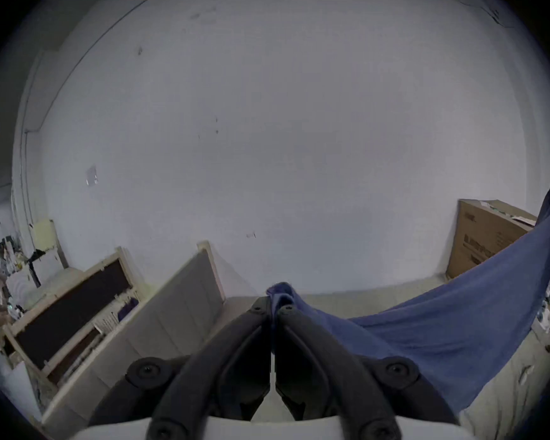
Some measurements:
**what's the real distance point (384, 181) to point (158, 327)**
113.6 centimetres

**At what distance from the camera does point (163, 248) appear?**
101.4 centimetres

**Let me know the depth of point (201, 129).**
78.9 centimetres

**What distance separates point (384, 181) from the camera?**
75.3 centimetres

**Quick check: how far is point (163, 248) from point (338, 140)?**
117.9 centimetres

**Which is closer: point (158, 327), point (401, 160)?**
Point (158, 327)

